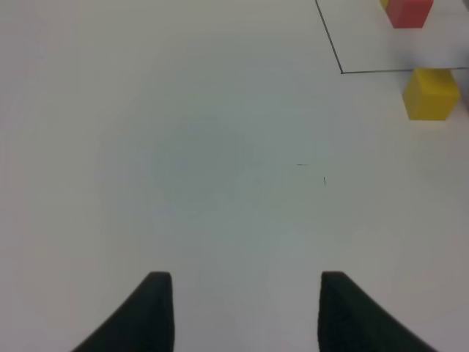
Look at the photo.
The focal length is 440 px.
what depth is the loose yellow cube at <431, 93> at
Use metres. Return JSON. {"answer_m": 0.386}
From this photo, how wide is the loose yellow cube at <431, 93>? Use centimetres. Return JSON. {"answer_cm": 5.0}
